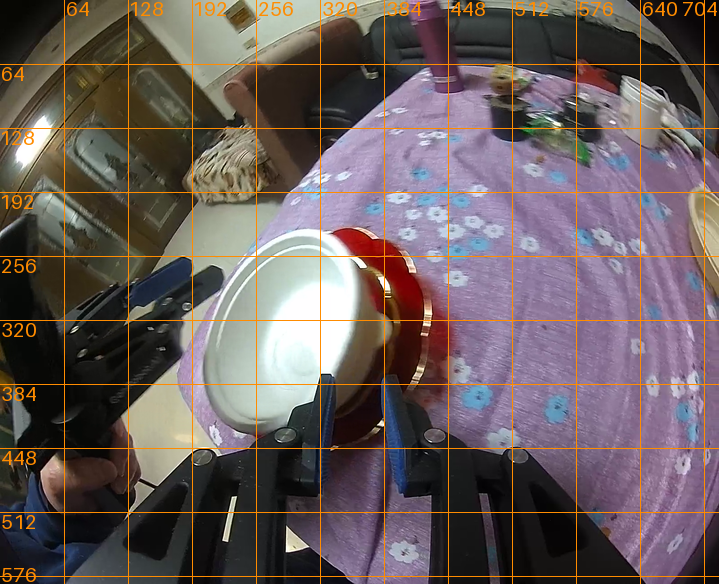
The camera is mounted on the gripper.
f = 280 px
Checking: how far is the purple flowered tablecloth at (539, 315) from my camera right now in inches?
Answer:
8.1
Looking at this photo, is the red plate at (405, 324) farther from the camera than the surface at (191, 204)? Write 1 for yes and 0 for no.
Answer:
0
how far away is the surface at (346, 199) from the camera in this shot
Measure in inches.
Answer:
13.4
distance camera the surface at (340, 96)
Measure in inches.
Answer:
43.2
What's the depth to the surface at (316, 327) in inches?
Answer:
7.6
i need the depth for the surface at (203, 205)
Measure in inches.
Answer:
96.3
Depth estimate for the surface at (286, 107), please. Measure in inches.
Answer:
42.0
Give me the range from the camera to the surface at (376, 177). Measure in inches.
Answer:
13.5
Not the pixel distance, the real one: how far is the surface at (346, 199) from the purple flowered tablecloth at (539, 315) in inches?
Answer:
10.5
